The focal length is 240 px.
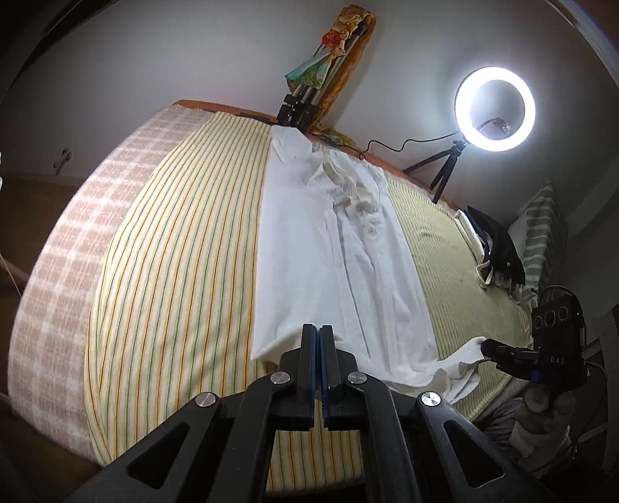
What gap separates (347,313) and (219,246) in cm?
14.9

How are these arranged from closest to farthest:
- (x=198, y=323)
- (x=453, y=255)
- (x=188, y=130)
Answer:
(x=198, y=323) < (x=188, y=130) < (x=453, y=255)

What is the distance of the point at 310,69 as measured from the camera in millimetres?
353

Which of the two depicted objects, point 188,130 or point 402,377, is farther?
point 188,130

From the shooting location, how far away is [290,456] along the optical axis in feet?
0.472

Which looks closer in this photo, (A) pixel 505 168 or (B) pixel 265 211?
(B) pixel 265 211

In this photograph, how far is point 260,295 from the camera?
21.3 centimetres

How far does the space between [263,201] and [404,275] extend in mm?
217

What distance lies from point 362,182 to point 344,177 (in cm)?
7.5

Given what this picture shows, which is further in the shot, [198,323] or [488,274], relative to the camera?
[488,274]

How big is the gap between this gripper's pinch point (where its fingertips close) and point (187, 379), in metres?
0.110

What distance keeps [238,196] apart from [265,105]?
35.1 centimetres

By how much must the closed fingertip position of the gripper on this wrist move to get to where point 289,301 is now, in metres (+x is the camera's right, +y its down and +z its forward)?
(-0.021, 0.000, 0.091)

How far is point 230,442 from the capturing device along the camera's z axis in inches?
2.15

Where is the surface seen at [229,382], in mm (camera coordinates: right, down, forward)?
(-65, 92, 163)

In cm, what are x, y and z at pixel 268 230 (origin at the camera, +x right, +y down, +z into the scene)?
(-4.9, -3.9, 26.2)

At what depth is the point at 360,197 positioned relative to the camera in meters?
0.363

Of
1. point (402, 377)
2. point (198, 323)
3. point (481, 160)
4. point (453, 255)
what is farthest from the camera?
point (481, 160)

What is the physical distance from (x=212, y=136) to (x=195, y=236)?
0.225 meters

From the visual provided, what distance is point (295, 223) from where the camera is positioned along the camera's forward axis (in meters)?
0.287

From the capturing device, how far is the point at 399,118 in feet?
1.636

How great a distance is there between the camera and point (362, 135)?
54.7cm

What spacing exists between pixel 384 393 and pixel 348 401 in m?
0.014

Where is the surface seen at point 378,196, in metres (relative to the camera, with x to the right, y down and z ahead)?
(0.122, -0.128, 0.417)

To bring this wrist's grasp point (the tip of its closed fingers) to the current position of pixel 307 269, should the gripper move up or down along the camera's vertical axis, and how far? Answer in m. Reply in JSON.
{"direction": "up", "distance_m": 0.030}

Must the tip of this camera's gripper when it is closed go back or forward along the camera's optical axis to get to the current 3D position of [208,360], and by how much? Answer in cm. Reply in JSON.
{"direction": "forward", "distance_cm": 3.4}

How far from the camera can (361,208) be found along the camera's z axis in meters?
0.360
